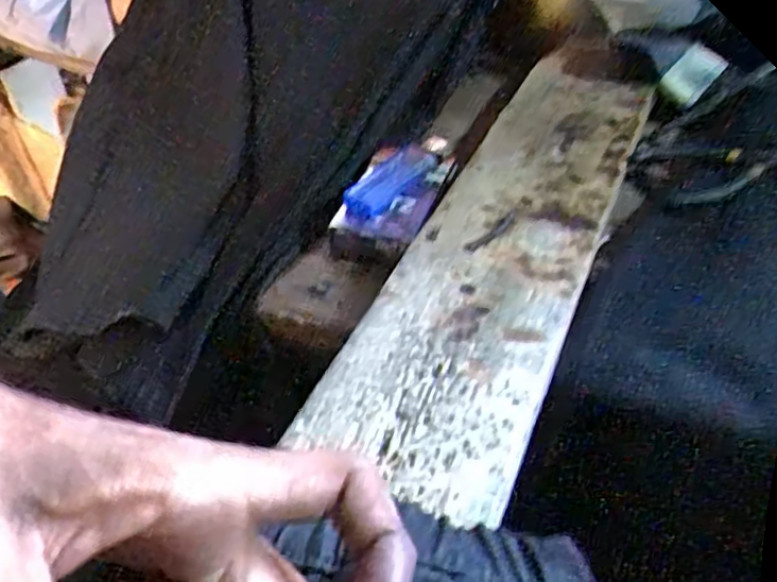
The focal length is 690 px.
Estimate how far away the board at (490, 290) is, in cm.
39.7
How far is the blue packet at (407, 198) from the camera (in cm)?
41.5
